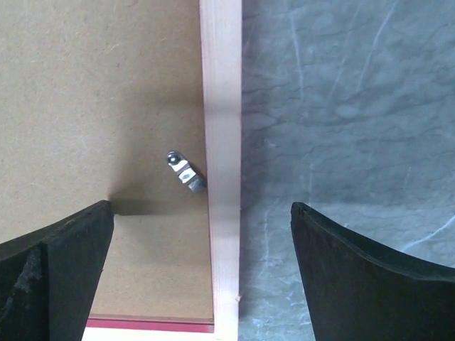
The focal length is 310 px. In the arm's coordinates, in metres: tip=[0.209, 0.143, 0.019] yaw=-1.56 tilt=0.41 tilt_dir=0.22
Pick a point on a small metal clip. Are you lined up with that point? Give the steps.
Small metal clip: at (188, 177)
Going straight down, the gripper lands at: (202, 198)
Gap right in the image ≈ -0.007 m
Gap up in the image ≈ 0.012 m
Image right, in the arm's axes = (cos(yaw), sin(yaw)) = (cos(-1.56), sin(-1.56)) = (0.011, -1.000)
Image up, in the arm's axes = (-sin(yaw), cos(yaw)) = (1.000, 0.011)
Move = gap right × image right + gap up × image up = -0.007 × (0.011, -1.000) + 0.012 × (1.000, 0.011) = (0.012, 0.007) m
New position = tip + move = (0.209, 0.143) + (0.012, 0.007) = (0.221, 0.150) m
Length of the move = √(0.012² + 0.007²) = 0.014 m
Lined up (within 0.02 m)? 0.014 < 0.02, so yes
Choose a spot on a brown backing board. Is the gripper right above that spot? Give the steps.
Brown backing board: at (55, 87)
Going straight down, the gripper lands at: (202, 198)
Gap right in the image ≈ -0.064 m
Gap up in the image ≈ 0.056 m
Image right, in the arm's axes = (cos(yaw), sin(yaw)) = (cos(-1.56), sin(-1.56)) = (0.011, -1.000)
Image up, in the arm's axes = (-sin(yaw), cos(yaw)) = (1.000, 0.011)
Move = gap right × image right + gap up × image up = -0.064 × (0.011, -1.000) + 0.056 × (1.000, 0.011) = (0.055, 0.065) m
New position = tip + move = (0.209, 0.143) + (0.055, 0.065) = (0.264, 0.208) m
Length of the move = √(0.055² + 0.065²) = 0.085 m
Lined up (within 0.02 m)? 0.085 ≥ 0.02, so no
